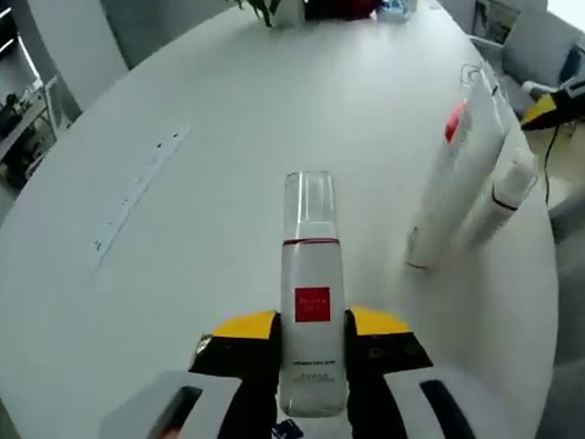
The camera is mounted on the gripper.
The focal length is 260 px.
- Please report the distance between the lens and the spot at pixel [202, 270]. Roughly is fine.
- 26cm
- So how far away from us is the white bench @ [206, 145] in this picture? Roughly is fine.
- 37cm
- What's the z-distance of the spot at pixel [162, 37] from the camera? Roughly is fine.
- 207cm
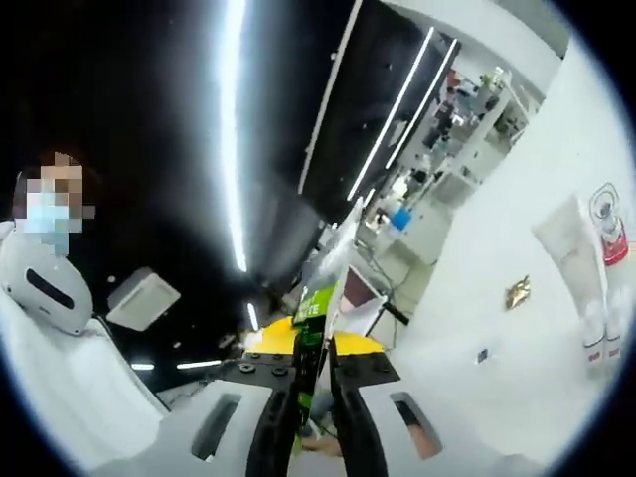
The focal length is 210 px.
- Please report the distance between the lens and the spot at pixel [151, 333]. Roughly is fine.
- 266cm
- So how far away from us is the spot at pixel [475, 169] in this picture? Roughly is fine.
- 167cm
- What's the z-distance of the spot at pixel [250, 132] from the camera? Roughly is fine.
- 216cm
